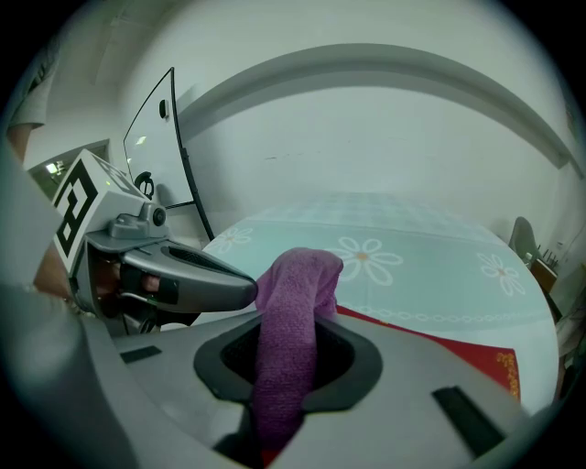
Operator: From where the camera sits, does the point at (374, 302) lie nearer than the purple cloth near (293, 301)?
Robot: No.
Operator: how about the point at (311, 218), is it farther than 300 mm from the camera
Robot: Yes.
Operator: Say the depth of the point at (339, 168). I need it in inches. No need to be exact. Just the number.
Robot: 26
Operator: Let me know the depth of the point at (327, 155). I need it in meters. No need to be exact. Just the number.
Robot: 0.64
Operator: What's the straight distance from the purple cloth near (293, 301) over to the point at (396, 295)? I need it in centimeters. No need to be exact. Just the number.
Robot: 18
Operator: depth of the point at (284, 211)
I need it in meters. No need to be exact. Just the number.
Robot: 0.55
